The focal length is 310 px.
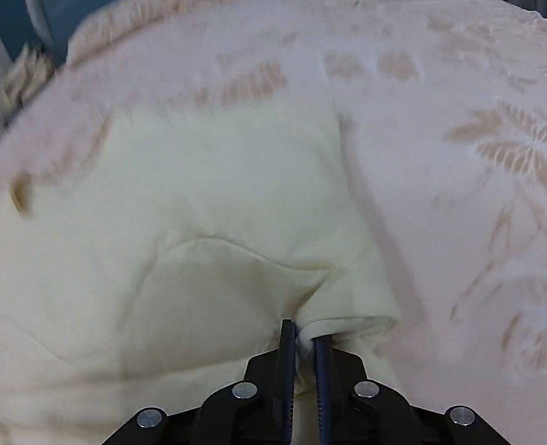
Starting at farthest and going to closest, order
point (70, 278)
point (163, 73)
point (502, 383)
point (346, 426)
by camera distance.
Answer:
point (163, 73) > point (70, 278) > point (502, 383) > point (346, 426)

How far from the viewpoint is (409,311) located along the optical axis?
0.137 meters

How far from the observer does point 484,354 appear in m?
0.112

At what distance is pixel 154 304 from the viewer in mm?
128

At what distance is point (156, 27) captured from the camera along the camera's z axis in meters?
0.861

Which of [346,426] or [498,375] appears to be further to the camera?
[498,375]

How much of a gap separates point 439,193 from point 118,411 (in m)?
0.217

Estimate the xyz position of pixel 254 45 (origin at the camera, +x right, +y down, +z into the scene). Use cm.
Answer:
(-3.6, -27.8, 42.7)

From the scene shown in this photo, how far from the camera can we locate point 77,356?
0.127m

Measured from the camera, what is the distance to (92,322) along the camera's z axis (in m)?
0.137

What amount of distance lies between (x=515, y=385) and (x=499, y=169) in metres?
0.151

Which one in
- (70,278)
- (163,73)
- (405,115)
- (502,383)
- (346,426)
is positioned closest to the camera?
(346,426)

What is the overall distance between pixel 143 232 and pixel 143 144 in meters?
0.096

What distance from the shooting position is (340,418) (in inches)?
2.54

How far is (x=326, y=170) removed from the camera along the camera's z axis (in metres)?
0.160

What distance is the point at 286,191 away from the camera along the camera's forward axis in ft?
0.494

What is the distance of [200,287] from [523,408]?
0.162 metres

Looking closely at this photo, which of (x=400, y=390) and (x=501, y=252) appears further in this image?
(x=501, y=252)

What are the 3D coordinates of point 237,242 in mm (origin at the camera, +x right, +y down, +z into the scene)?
(-16, 9, 137)

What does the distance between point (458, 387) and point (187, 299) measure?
0.129 meters

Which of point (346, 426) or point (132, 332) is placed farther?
point (132, 332)

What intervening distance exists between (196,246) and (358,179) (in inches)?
4.56

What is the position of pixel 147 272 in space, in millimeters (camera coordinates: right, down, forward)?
(-62, 23, 141)
